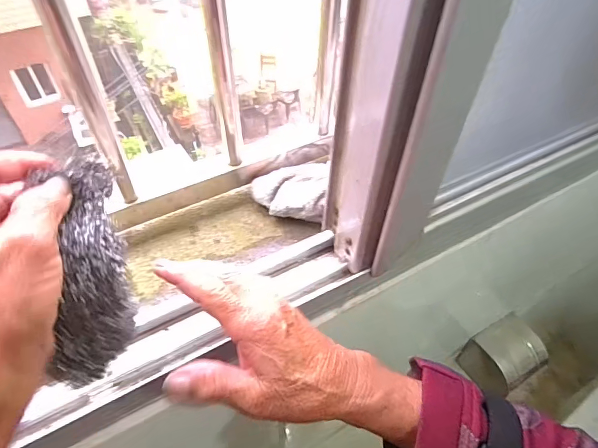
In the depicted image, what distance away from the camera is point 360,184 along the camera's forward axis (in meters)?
0.295

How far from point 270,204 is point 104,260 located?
9.21 inches

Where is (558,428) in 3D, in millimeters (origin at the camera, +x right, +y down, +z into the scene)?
(173, 136, 269)

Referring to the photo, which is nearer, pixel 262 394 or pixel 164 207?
pixel 262 394

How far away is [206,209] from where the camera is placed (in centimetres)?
46.4

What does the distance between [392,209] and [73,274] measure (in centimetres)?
20.9

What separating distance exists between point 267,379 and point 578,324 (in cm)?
206.0

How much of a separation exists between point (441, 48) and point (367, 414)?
0.704 ft

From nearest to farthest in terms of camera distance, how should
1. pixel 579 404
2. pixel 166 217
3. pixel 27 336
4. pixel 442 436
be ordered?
pixel 27 336, pixel 442 436, pixel 166 217, pixel 579 404

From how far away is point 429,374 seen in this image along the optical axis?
0.274 meters

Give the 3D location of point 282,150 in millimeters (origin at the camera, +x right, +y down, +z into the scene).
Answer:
(-21, -93, 506)

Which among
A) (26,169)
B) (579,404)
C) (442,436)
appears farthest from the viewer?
(579,404)

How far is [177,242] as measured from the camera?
430 mm

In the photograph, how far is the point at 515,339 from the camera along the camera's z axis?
85.0 centimetres

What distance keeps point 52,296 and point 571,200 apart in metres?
1.991

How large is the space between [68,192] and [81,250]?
3.8 cm

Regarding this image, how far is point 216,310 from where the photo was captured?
252 millimetres

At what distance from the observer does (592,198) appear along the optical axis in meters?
1.657

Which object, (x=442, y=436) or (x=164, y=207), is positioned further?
(x=164, y=207)

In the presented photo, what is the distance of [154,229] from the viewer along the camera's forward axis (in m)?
0.443

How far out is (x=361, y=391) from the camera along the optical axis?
9.99 inches

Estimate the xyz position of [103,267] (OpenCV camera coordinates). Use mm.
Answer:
(-107, 24, 221)

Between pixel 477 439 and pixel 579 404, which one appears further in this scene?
pixel 579 404
